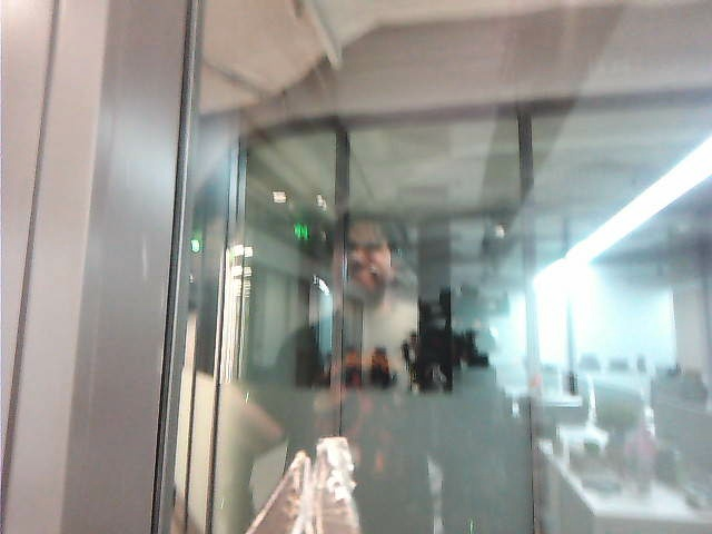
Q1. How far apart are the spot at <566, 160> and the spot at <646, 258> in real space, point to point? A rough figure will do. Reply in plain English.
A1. Roughly 0.6 m in a straight line.

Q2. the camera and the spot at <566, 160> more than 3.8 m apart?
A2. no

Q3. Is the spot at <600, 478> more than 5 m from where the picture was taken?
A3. no

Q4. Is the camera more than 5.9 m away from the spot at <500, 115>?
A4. no

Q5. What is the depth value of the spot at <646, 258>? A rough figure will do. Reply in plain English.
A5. 2.5 m.

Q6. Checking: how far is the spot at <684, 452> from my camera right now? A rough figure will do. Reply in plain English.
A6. It's 2.2 m away.

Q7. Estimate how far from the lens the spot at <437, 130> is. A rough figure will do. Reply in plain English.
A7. Roughly 2.7 m from the viewpoint.

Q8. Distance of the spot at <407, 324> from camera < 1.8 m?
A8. no

